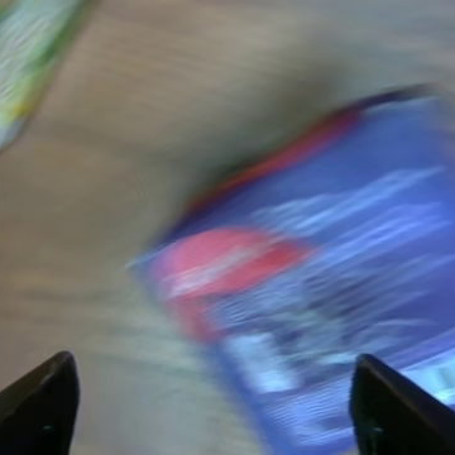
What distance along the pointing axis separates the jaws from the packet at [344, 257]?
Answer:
5.3 centimetres.
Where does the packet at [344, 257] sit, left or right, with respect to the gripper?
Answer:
right
